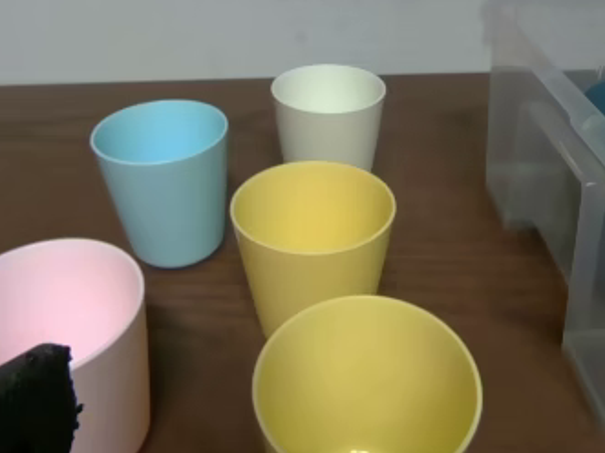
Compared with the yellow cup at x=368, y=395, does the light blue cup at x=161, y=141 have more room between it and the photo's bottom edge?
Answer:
Yes
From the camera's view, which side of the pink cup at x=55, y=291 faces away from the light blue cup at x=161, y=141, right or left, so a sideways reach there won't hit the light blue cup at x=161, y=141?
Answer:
Left
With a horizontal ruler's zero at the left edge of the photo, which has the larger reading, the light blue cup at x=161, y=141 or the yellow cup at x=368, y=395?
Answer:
The yellow cup
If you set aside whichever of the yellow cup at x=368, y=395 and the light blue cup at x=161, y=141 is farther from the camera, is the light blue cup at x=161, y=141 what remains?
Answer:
No
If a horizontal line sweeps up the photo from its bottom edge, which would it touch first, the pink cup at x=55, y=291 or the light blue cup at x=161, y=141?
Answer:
The pink cup
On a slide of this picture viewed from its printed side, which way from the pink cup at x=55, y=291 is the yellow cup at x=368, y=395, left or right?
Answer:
Right
